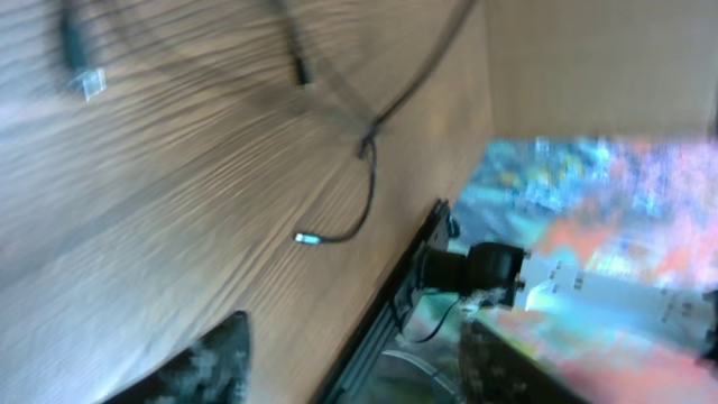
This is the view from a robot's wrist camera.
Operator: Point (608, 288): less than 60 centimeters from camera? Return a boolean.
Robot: true
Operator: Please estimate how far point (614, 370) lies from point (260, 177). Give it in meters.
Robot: 1.439 meters
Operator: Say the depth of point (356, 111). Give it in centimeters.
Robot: 43.3 centimeters
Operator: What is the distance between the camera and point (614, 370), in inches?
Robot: 48.2 inches
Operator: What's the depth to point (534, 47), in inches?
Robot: 32.2 inches
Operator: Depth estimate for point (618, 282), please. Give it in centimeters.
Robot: 43.1 centimeters
